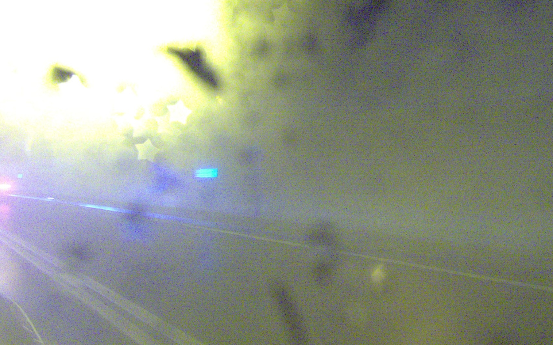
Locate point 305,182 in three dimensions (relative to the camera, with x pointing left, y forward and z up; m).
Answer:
(-0.75, 8.03, -0.25)

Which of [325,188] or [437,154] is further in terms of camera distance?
[325,188]

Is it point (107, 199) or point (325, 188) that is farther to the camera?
point (107, 199)

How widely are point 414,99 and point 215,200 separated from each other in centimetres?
667

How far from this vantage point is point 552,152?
16.4 feet

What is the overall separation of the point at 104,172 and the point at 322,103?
1348cm

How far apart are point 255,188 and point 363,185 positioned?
3.35 meters

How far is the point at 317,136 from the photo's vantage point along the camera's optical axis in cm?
781

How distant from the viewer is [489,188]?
216 inches

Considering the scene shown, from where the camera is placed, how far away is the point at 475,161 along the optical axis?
18.6 ft

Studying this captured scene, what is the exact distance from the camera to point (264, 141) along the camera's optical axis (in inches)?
353

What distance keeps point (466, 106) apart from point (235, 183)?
6.47m

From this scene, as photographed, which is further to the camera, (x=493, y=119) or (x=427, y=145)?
(x=427, y=145)

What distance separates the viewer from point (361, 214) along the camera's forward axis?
6.90 metres

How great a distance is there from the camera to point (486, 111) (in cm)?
552

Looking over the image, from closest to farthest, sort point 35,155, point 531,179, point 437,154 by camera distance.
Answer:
point 531,179 → point 437,154 → point 35,155

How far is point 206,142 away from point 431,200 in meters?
7.46

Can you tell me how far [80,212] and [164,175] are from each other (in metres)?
3.32

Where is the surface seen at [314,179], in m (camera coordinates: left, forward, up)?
(-0.97, 7.86, -0.18)

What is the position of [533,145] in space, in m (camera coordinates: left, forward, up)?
(-4.27, 5.15, 0.43)

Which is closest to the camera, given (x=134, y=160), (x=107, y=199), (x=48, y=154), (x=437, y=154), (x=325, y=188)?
(x=437, y=154)

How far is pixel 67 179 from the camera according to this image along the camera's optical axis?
19.6 metres

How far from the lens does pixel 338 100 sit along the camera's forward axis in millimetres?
7406
